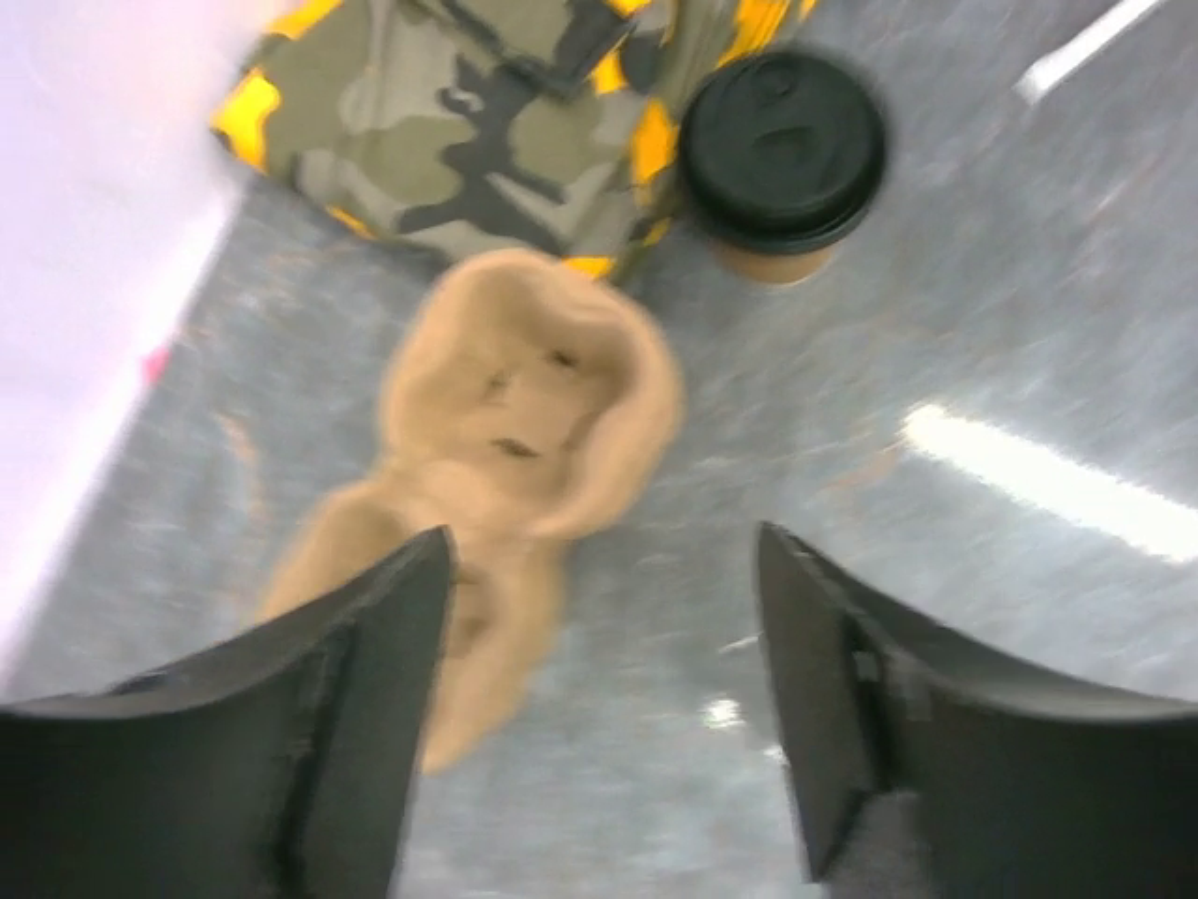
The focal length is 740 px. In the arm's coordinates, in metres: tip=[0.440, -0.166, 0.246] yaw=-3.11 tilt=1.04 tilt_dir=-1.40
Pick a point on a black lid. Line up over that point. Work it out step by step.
Black lid: pixel (783, 132)
Where the gripper would land: (715, 551)
Error right in the image ≈ 0.042 m
Error up in the image ≈ 0.162 m
Image right, in the arm's axes = (cos(yaw), sin(yaw)) = (cos(-3.11), sin(-3.11)) = (-1.000, -0.032)
Image up, in the arm's axes = (-sin(yaw), cos(yaw)) = (0.032, -1.000)
Move = error right * image right + error up * image up = 0.042 * (-1.000, -0.032) + 0.162 * (0.032, -1.000) = (-0.037, -0.163) m
Target = tip + move = (0.440, -0.166) + (-0.037, -0.163) = (0.403, -0.329) m
Distance to move = sqrt((-0.037)^2 + (-0.163)^2) = 0.167 m
Lined up before the move (within 0.02 m)? 0.167 >= 0.02, so no
